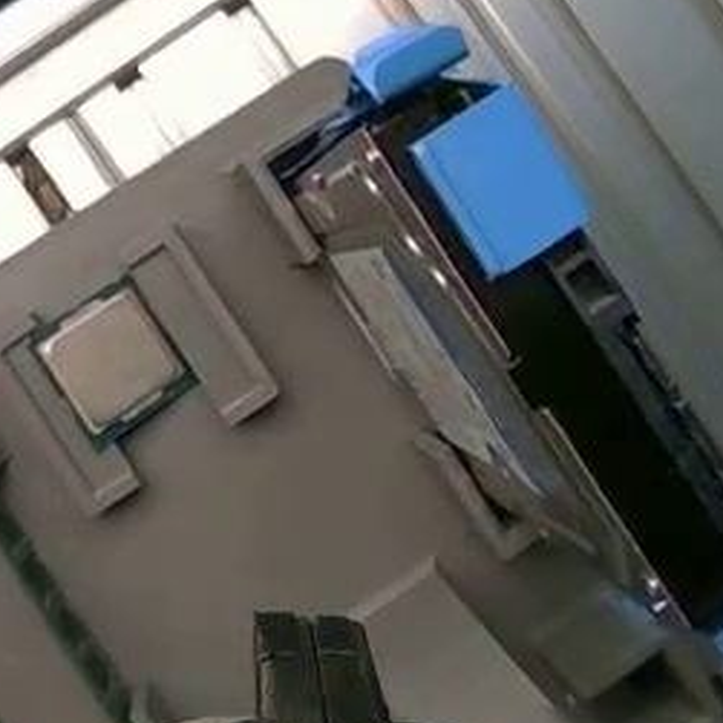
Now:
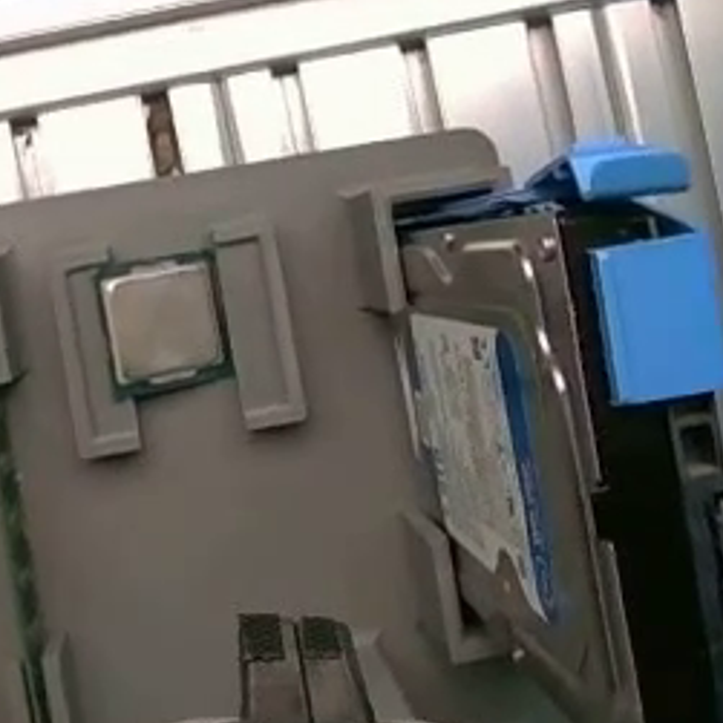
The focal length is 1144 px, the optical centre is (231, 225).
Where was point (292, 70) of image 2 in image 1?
[136, 75]
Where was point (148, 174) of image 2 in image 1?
[42, 228]
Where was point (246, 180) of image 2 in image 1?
[133, 195]
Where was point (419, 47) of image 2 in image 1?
[244, 3]
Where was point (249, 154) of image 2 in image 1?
[127, 169]
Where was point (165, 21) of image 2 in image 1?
[3, 78]
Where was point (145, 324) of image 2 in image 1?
[94, 368]
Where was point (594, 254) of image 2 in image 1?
[413, 150]
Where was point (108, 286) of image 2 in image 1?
[45, 349]
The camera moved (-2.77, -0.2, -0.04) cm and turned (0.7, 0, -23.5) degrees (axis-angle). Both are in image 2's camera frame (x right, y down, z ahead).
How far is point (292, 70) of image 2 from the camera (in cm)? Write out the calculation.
In image 1: (136, 75)
Lens distortion: small
Without the rotation = (136, 75) rotated by (-0.7, 0, 23.5) degrees = (201, 63)
Shift in x = 201 - 292 = -91 px
Pixels from centre = 201 - 231 = -30 px
Depth = (focal length × move right - pixels from centre × move ahead) / shift = (1144 × (-2.77) - (-30) × (-0.04)) / (-91) = (-3168.88 - 1.2) / (-91) = -3170.08 / (-91) = 34.8 cm
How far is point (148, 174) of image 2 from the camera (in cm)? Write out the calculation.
In image 1: (42, 228)
Lens distortion: small
Without the rotation = (42, 228) rotated by (-0.7, 0, 23.5) degrees = (54, 166)
Shift in x = 54 - 148 = -94 px
Pixels from centre = 54 - 231 = -177 px
Depth = (focal length × move right - pixels from centre × move ahead) / shift = (1144 × (-2.77) - (-177) × (-0.04)) / (-94) = (-3168.88 - 7.08) / (-94) = -3175.96 / (-94) = 33.8 cm
